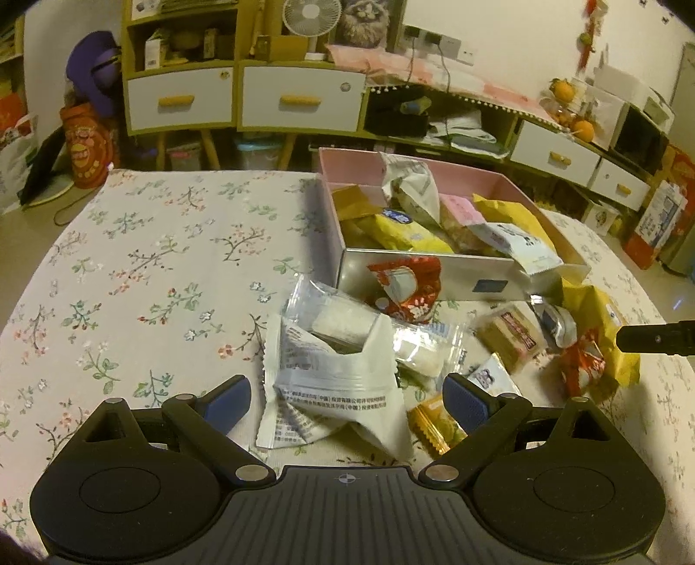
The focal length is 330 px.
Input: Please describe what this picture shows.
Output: A black two-jawed gripper is positioned before an assortment of wrapped packets, some lying loose and others inside an open box with a pink interior, with furniture in the background.
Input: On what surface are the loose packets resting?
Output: They are resting on a table covered with a pale, floral-patterned cloth.
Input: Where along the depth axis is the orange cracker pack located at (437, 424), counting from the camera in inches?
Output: It's 6.7 inches away.
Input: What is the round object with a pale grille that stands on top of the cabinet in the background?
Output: A small electric fan
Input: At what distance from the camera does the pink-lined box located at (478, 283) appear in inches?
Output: Somewhere near 9.5 inches.
